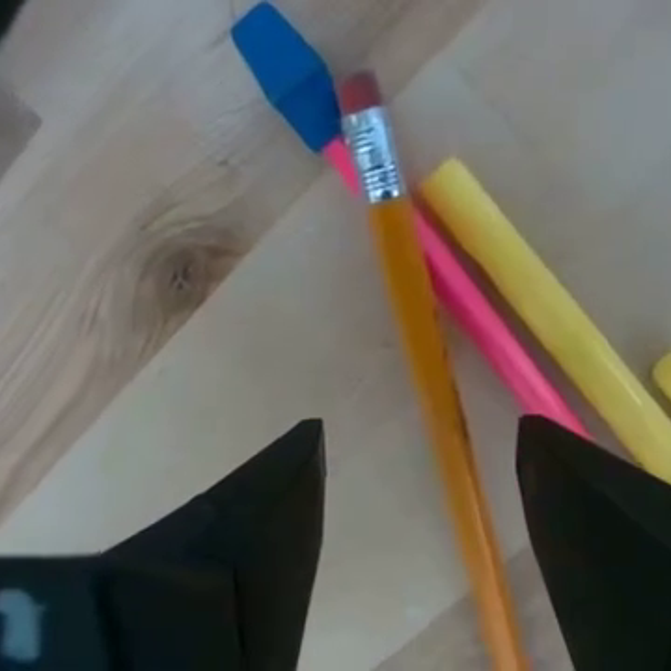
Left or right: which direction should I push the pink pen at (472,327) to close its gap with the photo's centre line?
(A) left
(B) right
A
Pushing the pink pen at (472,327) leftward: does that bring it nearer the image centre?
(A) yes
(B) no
A
